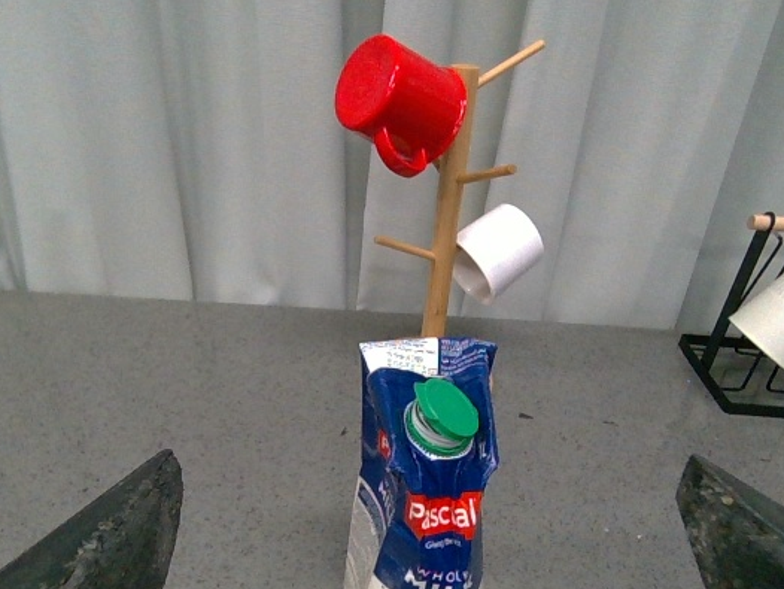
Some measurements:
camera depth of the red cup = 402 mm
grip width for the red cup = 94 mm
